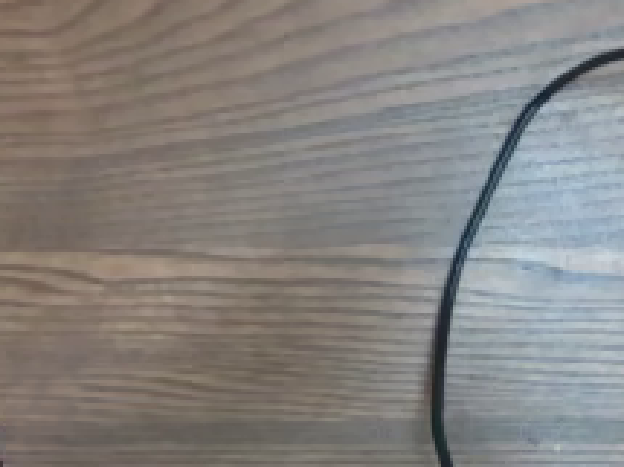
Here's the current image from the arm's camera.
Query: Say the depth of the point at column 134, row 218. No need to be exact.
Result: 43 cm
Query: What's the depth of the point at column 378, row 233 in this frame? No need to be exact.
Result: 41 cm
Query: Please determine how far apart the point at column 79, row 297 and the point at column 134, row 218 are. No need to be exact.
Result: 4 cm
